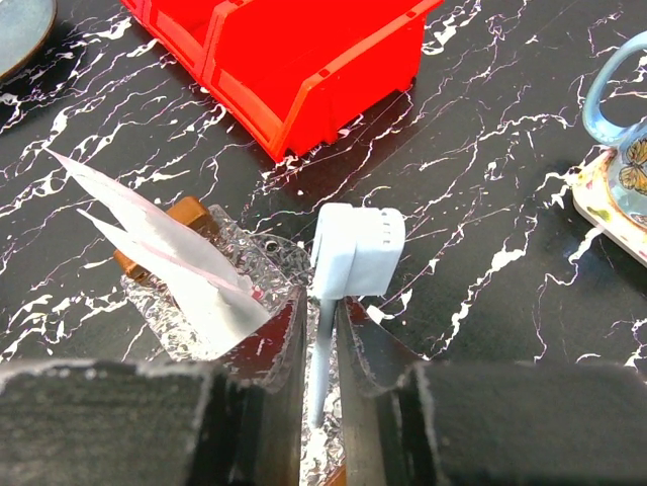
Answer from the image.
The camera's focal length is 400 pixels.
distance camera to pixel (510,213): 31.1 cm
foreground pick, pixel (74,260) vs pixel (407,313): Pixel (407,313)
sensor-to-pixel (631,217) distance: 28.9 cm
nearer the camera, pixel (263,416) or pixel (521,171): Pixel (263,416)
